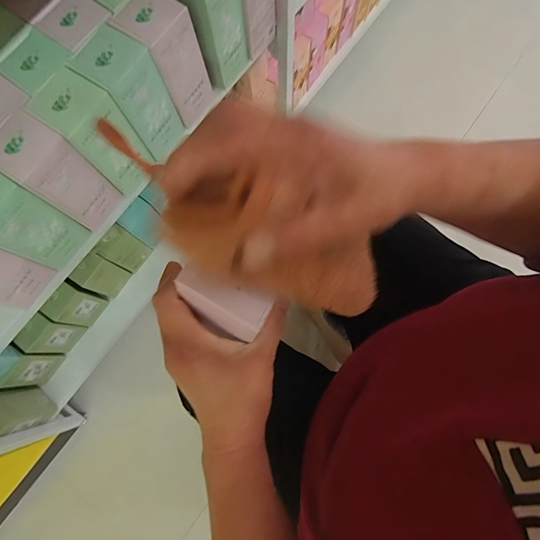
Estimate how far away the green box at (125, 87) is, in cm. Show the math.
Edge pixels: (91, 37), (181, 138)
Physical size ≈ 16.4 cm
Size in pixels = √((181 − 91)² + (138 − 37)²) = 135 px
Focal length ≈ 360 px
Depth = focal length × physical size / size in pixels = 360 × 16.4 / 135 = 43.7 cm
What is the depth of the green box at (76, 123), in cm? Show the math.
Edge pixels: (40, 89), (145, 180)
Physical size ≈ 16.3 cm
Size in pixels = √((145 − 40)² + (180 − 89)²) = 139 px
Depth = focal length × physical size / size in pixels = 360 × 16.3 / 139 = 42.2 cm
